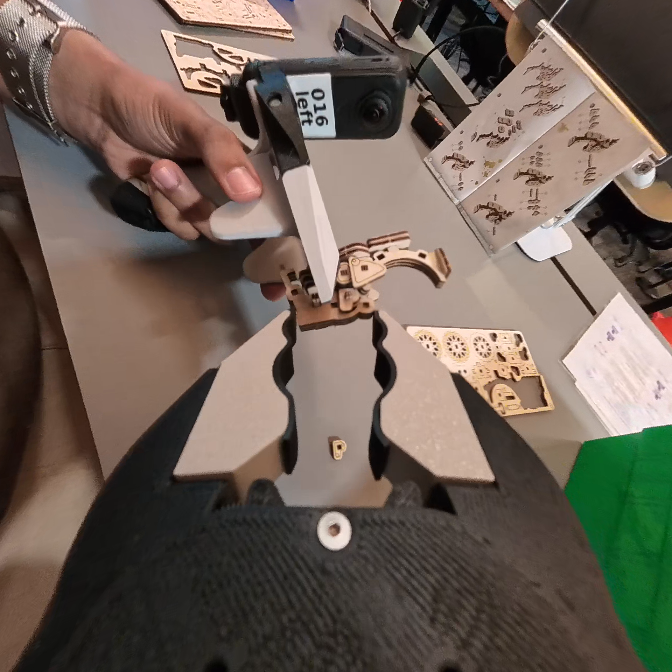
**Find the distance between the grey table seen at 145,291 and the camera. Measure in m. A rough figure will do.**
0.19 metres.

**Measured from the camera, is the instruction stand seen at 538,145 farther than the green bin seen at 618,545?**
Yep.

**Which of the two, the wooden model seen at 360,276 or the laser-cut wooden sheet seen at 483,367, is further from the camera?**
The laser-cut wooden sheet.

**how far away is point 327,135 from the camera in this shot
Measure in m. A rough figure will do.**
0.21 metres.

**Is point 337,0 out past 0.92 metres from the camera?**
Nope.

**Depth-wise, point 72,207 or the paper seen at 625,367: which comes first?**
Point 72,207.

